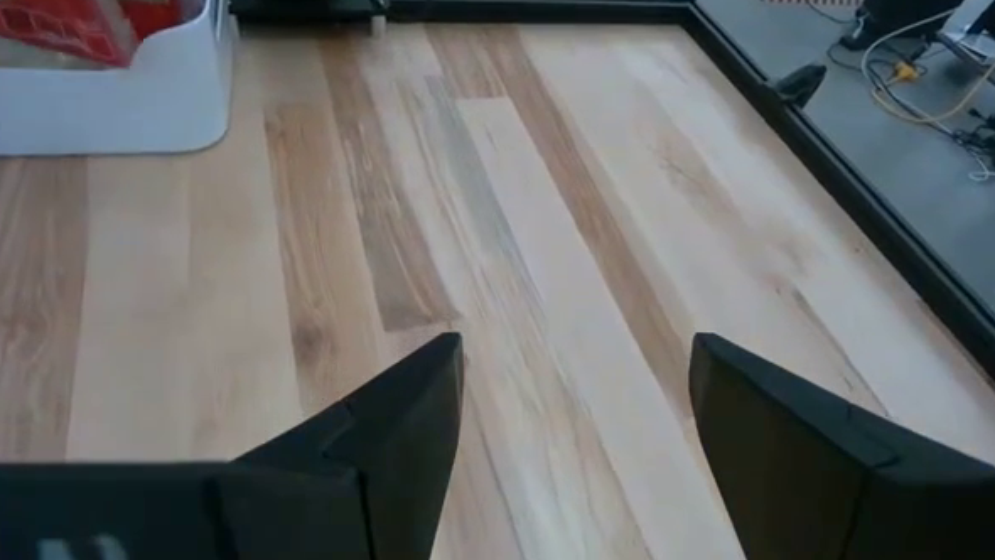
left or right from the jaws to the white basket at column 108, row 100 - Left
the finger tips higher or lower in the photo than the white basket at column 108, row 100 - Lower
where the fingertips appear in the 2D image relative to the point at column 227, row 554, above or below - Above
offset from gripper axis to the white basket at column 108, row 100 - Left: 23.1 centimetres / up: 3.7 centimetres
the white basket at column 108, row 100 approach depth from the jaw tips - 19.8 centimetres
